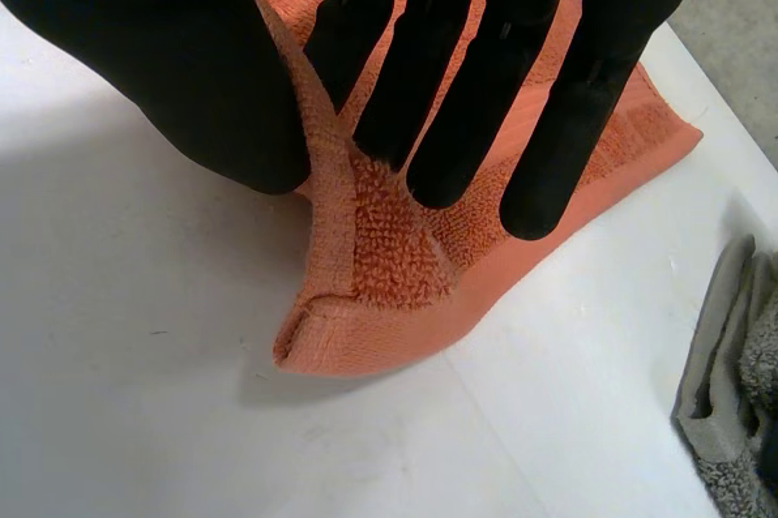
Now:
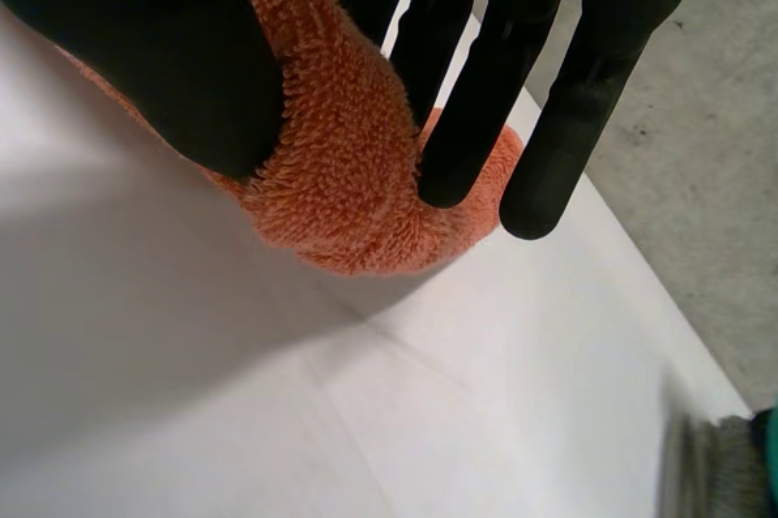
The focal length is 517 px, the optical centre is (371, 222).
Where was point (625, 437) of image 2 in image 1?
[670, 247]
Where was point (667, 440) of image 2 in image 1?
[723, 257]
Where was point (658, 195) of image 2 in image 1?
[742, 17]
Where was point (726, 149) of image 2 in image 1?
out of view
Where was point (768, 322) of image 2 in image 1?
out of view
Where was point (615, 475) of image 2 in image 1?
[652, 276]
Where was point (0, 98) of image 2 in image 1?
out of view
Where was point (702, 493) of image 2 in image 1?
[755, 299]
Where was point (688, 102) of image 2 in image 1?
out of view
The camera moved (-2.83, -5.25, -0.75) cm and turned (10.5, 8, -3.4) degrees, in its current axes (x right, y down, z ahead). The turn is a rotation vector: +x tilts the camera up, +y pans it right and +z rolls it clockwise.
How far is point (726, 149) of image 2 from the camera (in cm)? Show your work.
In image 1: out of view, so can't triangulate
Depth by eye ≈ 54.5 cm
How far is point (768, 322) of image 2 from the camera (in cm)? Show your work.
In image 1: out of view, so can't triangulate
Depth by eye ≈ 55.2 cm
